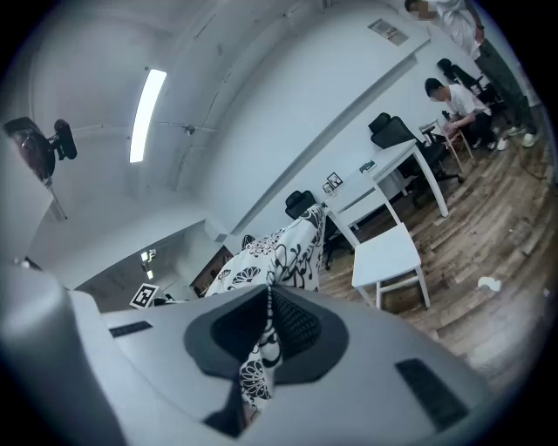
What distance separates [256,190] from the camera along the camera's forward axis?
7.618 feet

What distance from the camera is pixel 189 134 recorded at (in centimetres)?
156.6

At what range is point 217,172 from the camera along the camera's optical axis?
8.253ft

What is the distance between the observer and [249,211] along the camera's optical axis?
2.561m

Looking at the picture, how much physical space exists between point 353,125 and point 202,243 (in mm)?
4481

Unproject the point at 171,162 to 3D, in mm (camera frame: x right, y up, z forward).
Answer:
(-2077, 1202, 2116)

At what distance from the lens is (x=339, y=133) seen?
5.208 feet

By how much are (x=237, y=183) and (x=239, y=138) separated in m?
0.823

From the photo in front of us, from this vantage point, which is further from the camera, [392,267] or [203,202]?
[203,202]

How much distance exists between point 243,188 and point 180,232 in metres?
1.575

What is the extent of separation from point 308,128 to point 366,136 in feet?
2.790

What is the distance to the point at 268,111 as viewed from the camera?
5.714ft

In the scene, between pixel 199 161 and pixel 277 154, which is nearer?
pixel 277 154

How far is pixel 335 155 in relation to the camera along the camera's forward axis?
1730 mm

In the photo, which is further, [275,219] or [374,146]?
[275,219]

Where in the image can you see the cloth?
(272,335)

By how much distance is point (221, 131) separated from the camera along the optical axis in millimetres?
2145

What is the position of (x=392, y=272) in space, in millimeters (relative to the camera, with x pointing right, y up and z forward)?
(580, -247, 492)
